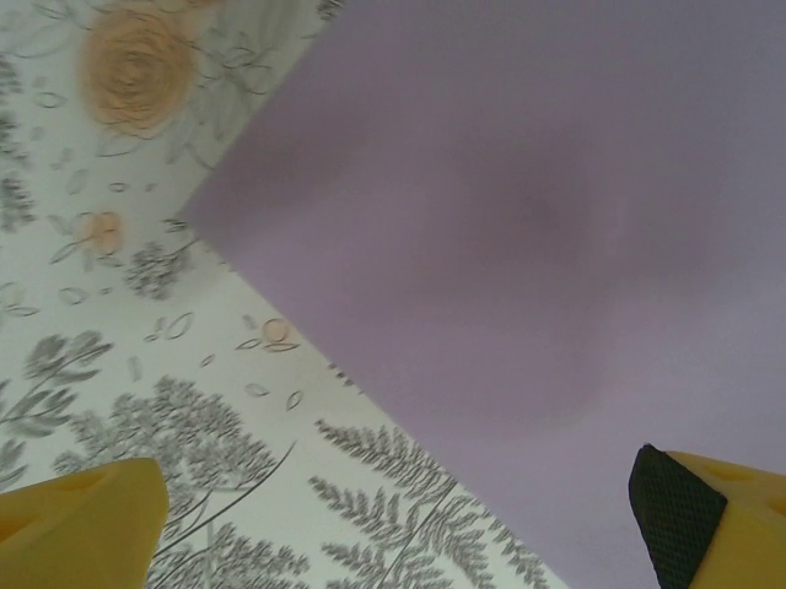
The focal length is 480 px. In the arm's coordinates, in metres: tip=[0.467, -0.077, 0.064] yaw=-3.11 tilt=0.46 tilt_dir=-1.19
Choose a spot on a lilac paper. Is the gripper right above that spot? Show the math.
Lilac paper: at (511, 205)
Going straight down, the gripper lands at: (428, 414)
Gap right in the picture: about 0.025 m
Gap up in the picture: about 0.059 m
Picture right, in the arm's axes = (cos(yaw), sin(yaw)) = (cos(-3.11), sin(-3.11)) = (-1.000, -0.032)
Picture up, in the arm's axes = (-sin(yaw), cos(yaw)) = (0.032, -1.000)
Move = gap right * picture right + gap up * picture up = 0.025 * (-1.000, -0.032) + 0.059 * (0.032, -1.000) = (-0.023, -0.060) m
New position = tip + move = (0.467, -0.077) + (-0.023, -0.060) = (0.444, -0.137) m
Distance to move = sqrt((-0.023)^2 + (-0.060)^2) = 0.064 m
Lined up (within 0.02 m)? 0.064 >= 0.02, so no
